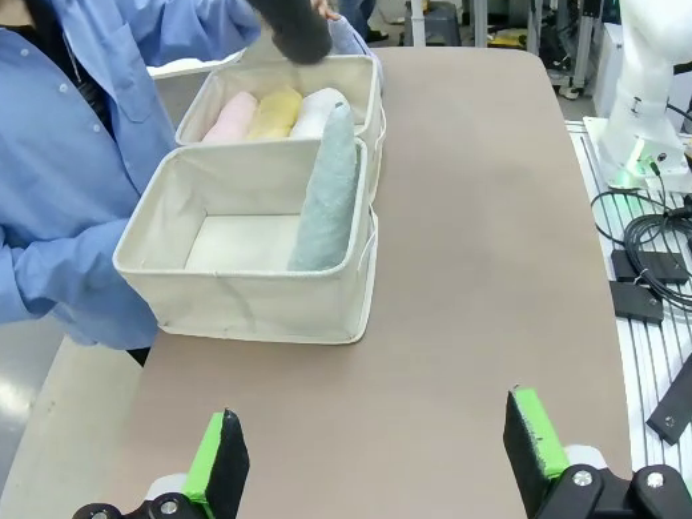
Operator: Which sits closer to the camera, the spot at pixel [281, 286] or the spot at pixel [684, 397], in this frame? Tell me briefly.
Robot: The spot at pixel [281, 286].
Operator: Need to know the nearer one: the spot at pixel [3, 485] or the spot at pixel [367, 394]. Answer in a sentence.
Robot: The spot at pixel [367, 394] is closest.
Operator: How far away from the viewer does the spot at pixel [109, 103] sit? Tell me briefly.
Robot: Looks like 56.4 centimetres.
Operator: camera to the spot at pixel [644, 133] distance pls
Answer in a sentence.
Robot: The spot at pixel [644, 133] sits about 81.2 centimetres away.
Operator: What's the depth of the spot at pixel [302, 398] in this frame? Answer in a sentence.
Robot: It's about 53.2 centimetres away.
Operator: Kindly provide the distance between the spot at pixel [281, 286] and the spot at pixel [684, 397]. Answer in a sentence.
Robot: It comes to 61.3 centimetres.
